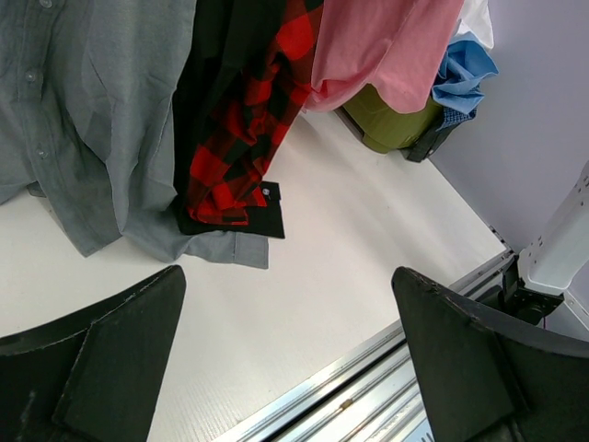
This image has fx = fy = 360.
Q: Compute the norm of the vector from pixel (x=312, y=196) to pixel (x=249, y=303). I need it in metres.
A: 0.246 m
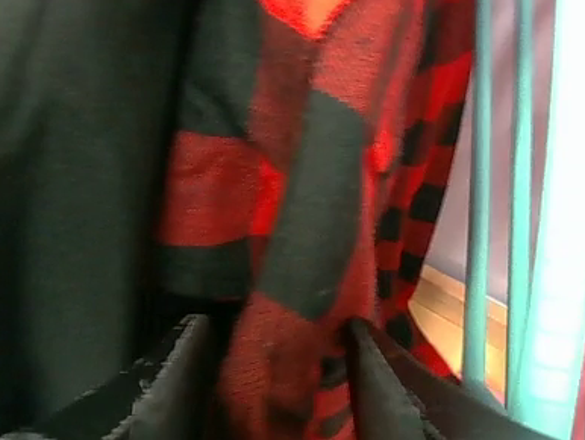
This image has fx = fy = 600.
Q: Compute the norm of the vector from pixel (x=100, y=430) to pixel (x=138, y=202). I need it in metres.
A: 0.066 m
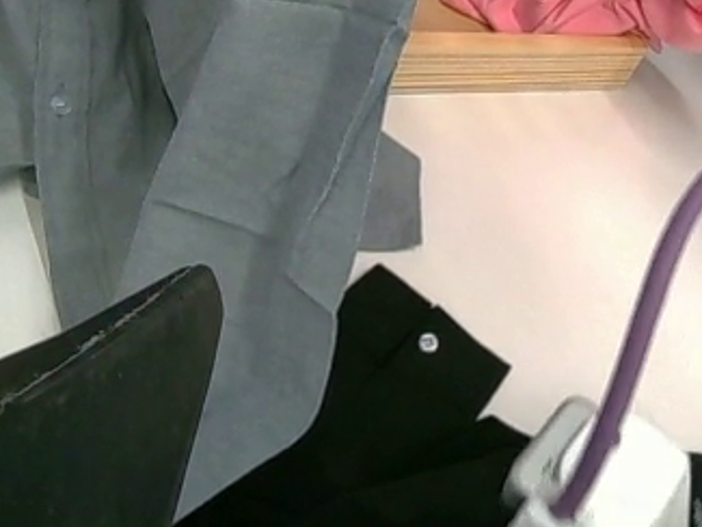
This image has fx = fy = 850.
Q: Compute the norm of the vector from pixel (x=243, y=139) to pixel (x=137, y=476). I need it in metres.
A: 0.253 m
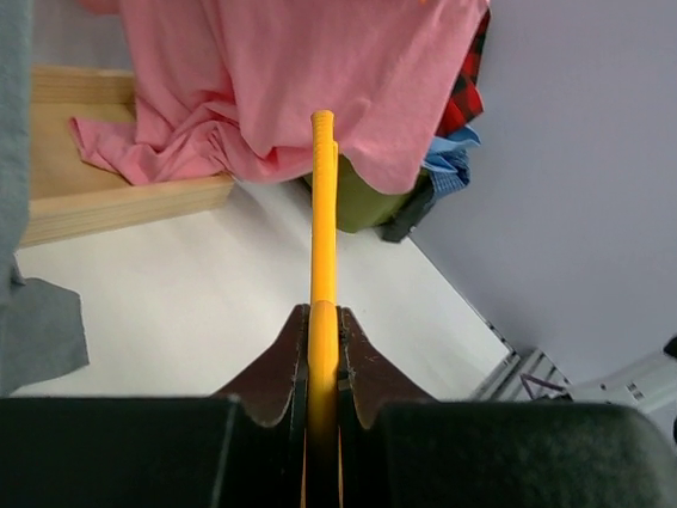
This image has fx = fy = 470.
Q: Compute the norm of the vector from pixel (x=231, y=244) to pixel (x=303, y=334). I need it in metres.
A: 0.525 m
